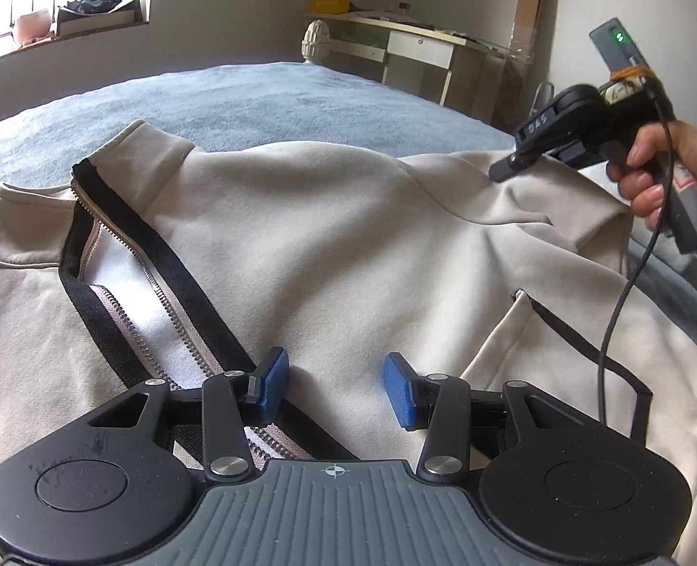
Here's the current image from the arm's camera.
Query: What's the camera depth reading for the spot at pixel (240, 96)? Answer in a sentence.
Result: The camera sees the spot at pixel (240, 96) at a depth of 48.3 cm.
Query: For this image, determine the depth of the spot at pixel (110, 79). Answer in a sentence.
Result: In this image, the depth of the spot at pixel (110, 79) is roughly 97.8 cm.
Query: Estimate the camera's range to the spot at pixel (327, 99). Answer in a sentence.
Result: The image puts the spot at pixel (327, 99) at a depth of 52.4 cm.
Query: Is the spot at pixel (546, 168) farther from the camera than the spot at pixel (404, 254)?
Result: yes
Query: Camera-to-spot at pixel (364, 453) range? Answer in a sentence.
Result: The spot at pixel (364, 453) sits 12.8 cm from the camera.
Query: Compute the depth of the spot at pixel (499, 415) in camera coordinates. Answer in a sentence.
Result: Looking through the camera, the spot at pixel (499, 415) is about 9.0 cm away.
